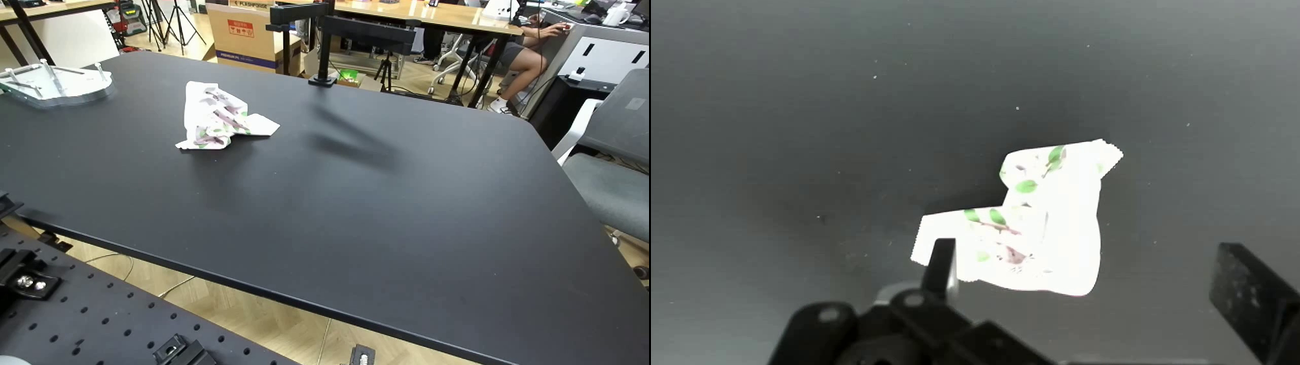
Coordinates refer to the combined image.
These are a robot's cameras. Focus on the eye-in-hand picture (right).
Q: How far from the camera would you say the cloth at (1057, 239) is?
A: Depth: 344 mm.
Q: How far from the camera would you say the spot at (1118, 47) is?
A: Depth: 381 mm.
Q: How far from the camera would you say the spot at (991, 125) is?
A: Depth: 414 mm.
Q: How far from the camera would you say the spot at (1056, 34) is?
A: Depth: 381 mm.
